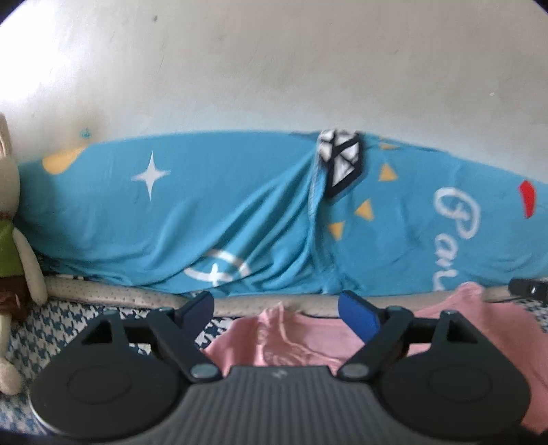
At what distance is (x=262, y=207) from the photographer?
25.4 centimetres

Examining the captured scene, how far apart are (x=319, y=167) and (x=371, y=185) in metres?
0.057

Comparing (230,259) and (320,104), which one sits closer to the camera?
(230,259)

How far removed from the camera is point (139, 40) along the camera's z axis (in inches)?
9.57

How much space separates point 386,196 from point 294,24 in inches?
9.71

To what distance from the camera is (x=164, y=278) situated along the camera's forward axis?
274 mm

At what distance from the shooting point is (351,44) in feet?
0.832

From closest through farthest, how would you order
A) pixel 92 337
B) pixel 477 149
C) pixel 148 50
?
pixel 92 337
pixel 148 50
pixel 477 149

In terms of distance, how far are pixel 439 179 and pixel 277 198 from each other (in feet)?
0.622

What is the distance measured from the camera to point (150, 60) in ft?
0.854

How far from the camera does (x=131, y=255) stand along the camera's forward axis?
0.888ft

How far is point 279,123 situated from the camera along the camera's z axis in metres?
0.306

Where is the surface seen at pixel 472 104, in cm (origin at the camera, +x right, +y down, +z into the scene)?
(30.0, -20.2, 27.2)

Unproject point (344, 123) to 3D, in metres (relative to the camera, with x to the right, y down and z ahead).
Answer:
(0.084, -0.144, 0.305)

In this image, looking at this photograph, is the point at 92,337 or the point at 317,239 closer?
the point at 92,337

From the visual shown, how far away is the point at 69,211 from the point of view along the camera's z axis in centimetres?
25.9

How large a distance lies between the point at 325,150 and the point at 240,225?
117mm

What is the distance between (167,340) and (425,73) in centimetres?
40.1

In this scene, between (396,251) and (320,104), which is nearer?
(396,251)

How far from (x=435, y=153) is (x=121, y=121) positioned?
1.422 feet

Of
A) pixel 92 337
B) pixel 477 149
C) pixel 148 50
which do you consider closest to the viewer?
pixel 92 337

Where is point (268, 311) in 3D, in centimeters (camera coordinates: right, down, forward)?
(-1.1, 7.8, 25.1)

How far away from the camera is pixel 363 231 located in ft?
0.854
